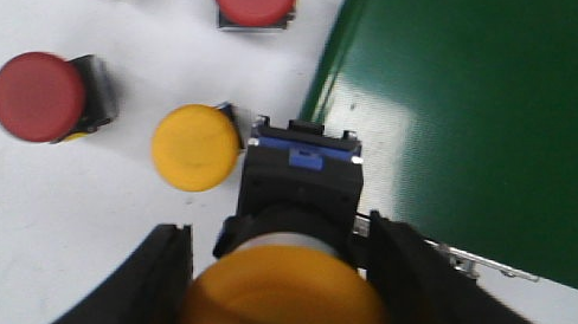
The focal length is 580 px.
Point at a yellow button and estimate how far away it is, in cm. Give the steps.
Position in the image: (194, 144)
Endpoints: (164, 178), (225, 117)
Size in pixels = sqrt((225 - 164)**2 + (178 - 117)**2) = 86 px
Physical size ~ 3.8 cm
Distance from the camera = focal length * physical size / size in pixels = 580 * 3.8 / 86 = 25.6 cm
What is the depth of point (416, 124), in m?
0.26
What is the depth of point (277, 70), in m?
0.32
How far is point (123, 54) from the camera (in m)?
0.32
